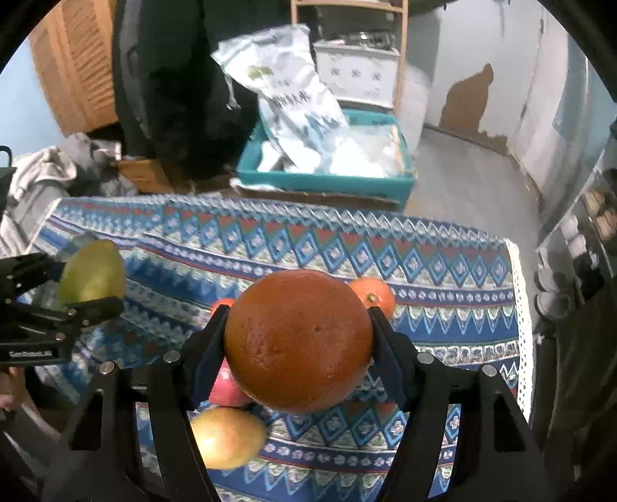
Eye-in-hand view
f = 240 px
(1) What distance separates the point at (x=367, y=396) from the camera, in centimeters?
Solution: ~21.5 centimeters
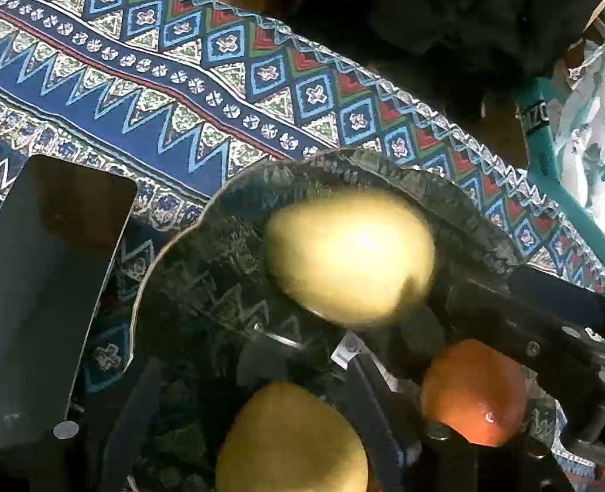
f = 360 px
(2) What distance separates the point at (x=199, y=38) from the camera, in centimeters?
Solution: ~21.2 centimeters
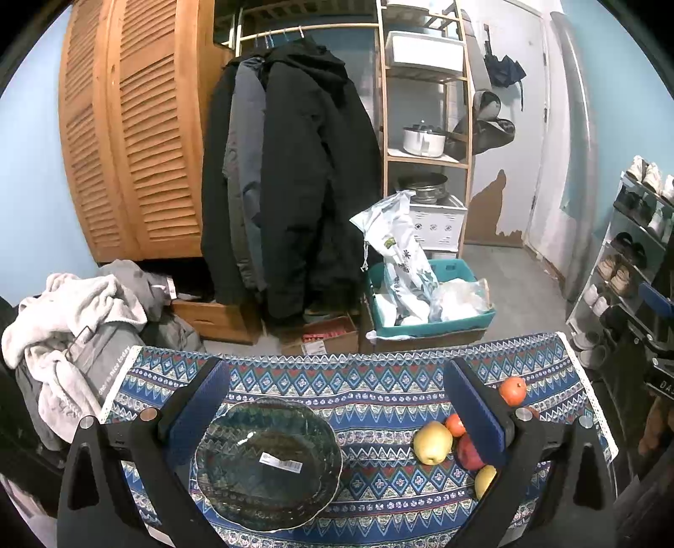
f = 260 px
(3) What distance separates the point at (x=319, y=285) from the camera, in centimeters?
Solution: ~77.9 centimeters
